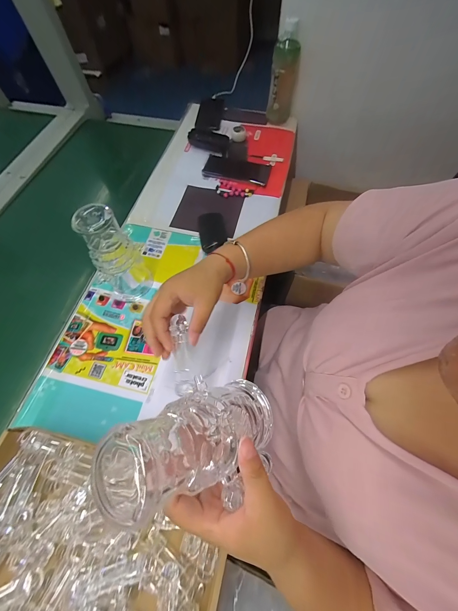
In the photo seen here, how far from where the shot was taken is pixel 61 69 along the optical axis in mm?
696

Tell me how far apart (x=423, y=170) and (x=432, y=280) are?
1.07 meters

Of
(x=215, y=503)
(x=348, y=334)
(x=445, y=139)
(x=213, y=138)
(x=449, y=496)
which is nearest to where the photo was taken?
(x=449, y=496)

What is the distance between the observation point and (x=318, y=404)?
28.9 centimetres

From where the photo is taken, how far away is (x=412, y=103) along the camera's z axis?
2.392 feet

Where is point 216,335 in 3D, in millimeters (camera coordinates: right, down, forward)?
(-22, 55, 444)

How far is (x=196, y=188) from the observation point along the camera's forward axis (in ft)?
1.98

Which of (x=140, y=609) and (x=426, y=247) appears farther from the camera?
(x=140, y=609)

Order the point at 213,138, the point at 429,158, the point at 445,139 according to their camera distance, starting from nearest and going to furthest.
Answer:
the point at 213,138 → the point at 445,139 → the point at 429,158

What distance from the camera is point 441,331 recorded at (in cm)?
20.6

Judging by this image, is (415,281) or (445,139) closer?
(415,281)

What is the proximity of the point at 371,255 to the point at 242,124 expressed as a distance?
2.119 ft

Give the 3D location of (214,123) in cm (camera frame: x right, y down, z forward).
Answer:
(-4.4, -56.9, 76.7)

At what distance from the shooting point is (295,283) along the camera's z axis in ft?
2.07

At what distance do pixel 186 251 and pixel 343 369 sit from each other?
0.39 m

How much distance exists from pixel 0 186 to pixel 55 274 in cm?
43.0

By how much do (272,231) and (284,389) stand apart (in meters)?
0.27

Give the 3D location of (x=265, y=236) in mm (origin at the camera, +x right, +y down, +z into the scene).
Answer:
(56, -105, 377)

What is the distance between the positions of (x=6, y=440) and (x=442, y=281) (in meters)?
0.53

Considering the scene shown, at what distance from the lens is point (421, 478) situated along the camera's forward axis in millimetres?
189

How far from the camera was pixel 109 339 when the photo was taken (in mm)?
436

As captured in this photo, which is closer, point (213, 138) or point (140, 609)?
point (140, 609)

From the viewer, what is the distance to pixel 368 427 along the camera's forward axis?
0.767ft
